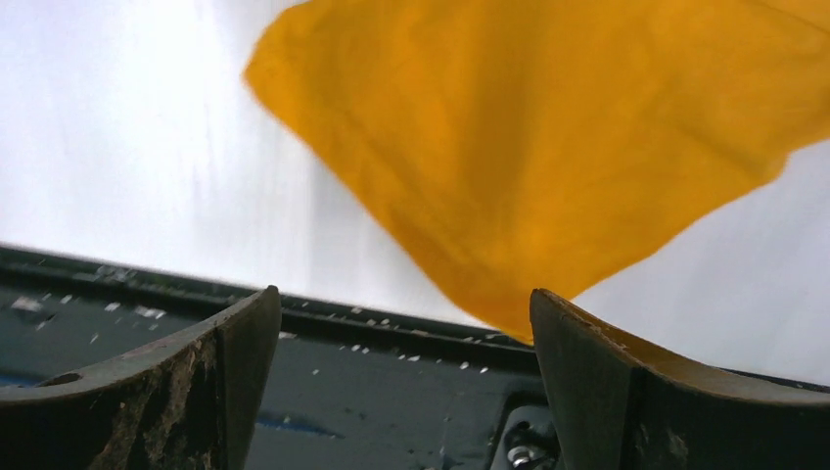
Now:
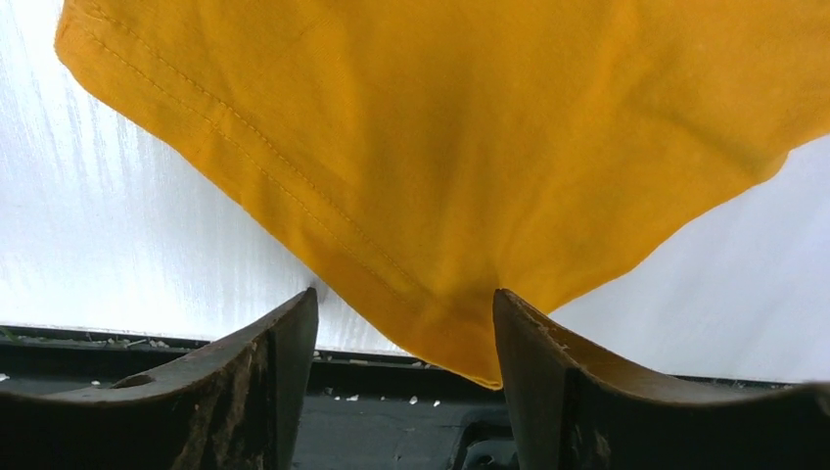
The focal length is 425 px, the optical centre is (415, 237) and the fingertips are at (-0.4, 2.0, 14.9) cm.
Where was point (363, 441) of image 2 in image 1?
[419, 400]
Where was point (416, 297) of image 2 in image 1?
[471, 269]
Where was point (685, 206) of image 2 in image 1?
[698, 202]
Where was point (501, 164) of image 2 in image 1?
[543, 163]
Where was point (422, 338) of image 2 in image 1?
[475, 303]
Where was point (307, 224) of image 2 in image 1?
[393, 203]
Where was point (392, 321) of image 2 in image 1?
[453, 287]
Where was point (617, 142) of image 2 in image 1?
[635, 148]
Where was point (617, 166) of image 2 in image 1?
[637, 167]
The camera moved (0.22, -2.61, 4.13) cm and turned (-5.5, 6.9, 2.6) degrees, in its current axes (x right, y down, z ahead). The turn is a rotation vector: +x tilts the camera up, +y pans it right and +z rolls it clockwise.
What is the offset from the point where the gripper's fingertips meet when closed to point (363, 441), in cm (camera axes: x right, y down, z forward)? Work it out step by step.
Match in image 1: (419, 400)
Lens distortion: small
Corrected for the turn = (419, 400) rotated by (5.5, -6.9, -2.6) degrees = (375, 356)
Parallax in y = 356 − 441 = -85 px
Pixels from centre = 356 − 237 = 119 px
Depth = (focal length × move down − pixels from centre × move ahead) ÷ parallax = (425 × (-2.61) − 119 × 4.13) ÷ (-85) = (-1109.25 − 491.47) ÷ (-85) = -1600.72 ÷ (-85) = 18.8 cm
Right of the camera = (x − centre x) × depth ÷ focal length = (363 − 415) × 18.8 ÷ 425 = -2.3 cm
Down from the camera = (y − centre y) × depth ÷ focal length = (441 − 237) × 18.8 ÷ 425 = 9.0 cm
From the fingertips = (right, down, depth) − fingertips = (-2.3, 9.0, 18.8) − (-0.4, 2.0, 14.9) = (-1.9, 7.0, 3.9) cm
Is that point where the fingertips would close? no
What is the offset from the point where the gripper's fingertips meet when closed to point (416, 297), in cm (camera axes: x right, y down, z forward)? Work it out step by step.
Match in image 1: (471, 269)
Lens distortion: small
Corrected for the turn = (471, 269) rotated by (5.5, -6.9, -2.6) degrees = (420, 227)
Parallax in y = 227 − 297 = -70 px
Pixels from centre = 227 − 237 = -10 px
Depth = (focal length × move down − pixels from centre × move ahead) ÷ parallax = (425 × (-2.61) − (-10) × 4.13) ÷ (-70) = (-1109.25 − (-41.3)) ÷ (-70) = -1067.95 ÷ (-70) = 15.3 cm
Right of the camera = (x − centre x) × depth ÷ focal length = (416 − 415) × 15.3 ÷ 425 = 0.0 cm
Down from the camera = (y − centre y) × depth ÷ focal length = (297 − 237) × 15.3 ÷ 425 = 2.2 cm
From the fingertips = (right, down, depth) − fingertips = (0.0, 2.2, 15.3) − (-0.4, 2.0, 14.9) = (0.4, 0.2, 0.4) cm
Is that point where the fingertips would close? yes
